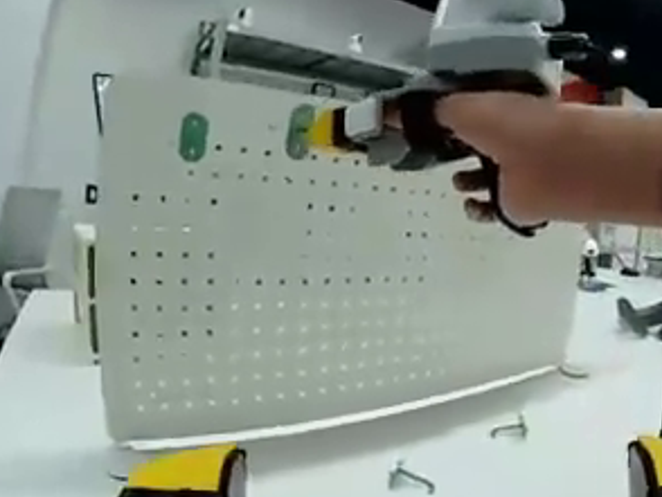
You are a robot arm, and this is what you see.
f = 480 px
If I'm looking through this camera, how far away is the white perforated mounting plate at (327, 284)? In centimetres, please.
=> The camera is 52.4 cm from the white perforated mounting plate at (327, 284).
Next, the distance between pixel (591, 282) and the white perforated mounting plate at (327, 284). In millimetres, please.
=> I get 1483 mm.
